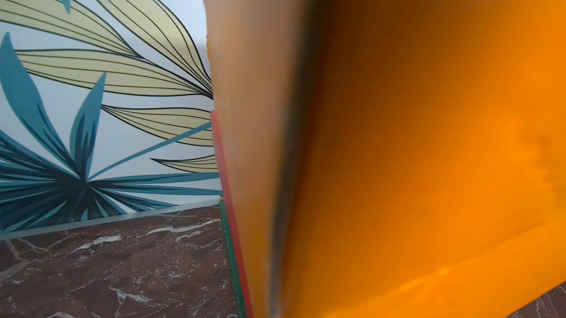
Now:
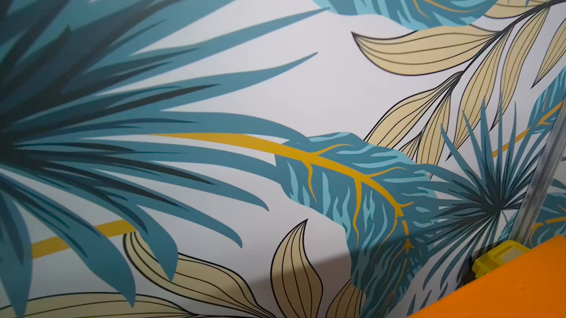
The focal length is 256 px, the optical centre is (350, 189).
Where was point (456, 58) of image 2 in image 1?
out of view
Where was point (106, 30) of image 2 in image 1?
out of view
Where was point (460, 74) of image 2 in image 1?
out of view
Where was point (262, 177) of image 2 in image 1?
out of view
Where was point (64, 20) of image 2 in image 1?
out of view
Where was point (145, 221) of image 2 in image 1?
out of view
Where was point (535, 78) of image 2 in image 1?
out of view
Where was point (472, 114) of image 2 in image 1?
out of view
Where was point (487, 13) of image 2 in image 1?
out of view
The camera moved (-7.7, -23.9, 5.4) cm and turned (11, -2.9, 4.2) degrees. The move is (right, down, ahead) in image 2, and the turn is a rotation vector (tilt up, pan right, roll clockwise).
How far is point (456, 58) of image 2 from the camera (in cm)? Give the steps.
Match in image 1: out of view, so can't triangulate
Depth ≈ 40.2 cm
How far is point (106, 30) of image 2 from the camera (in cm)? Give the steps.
Match in image 1: out of view, so can't triangulate
Depth ≈ 20.8 cm
